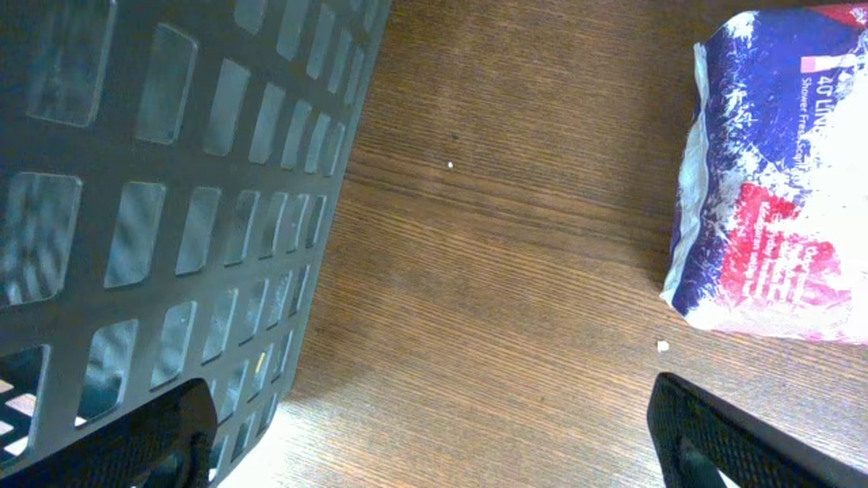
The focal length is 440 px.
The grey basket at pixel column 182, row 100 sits 9.6cm from the gripper's fingertips.
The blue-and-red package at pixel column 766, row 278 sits 15.5cm from the gripper's fingertips.
